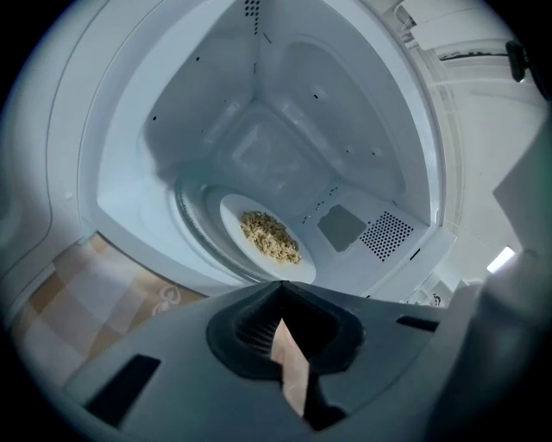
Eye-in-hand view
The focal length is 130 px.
From the viewpoint, the spot at (216, 170) is farther than the spot at (304, 293) by approximately sixteen centimetres.
Between the spot at (235, 218) and the spot at (163, 206), the one that lies farther from the camera is the spot at (235, 218).
The distance from the camera to the spot at (257, 249) exceeds that to the spot at (181, 207) by four centimetres.
The spot at (187, 280) is at a depth of eight centimetres.
